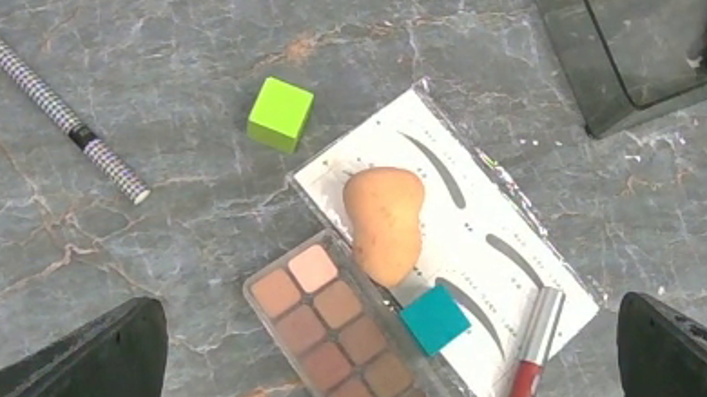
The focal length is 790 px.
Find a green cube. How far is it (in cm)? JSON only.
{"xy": [276, 122], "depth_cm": 37.1}
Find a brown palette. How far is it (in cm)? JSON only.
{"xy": [336, 330], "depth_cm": 37.1}
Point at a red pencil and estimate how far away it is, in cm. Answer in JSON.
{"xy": [532, 350], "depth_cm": 38.1}
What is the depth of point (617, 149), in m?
0.435
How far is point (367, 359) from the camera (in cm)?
36.9
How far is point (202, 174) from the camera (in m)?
0.381
